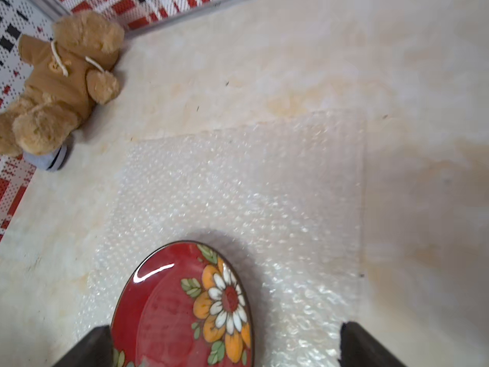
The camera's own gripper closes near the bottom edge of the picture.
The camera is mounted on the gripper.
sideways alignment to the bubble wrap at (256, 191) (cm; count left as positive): -3
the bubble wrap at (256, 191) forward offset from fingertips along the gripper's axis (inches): 7
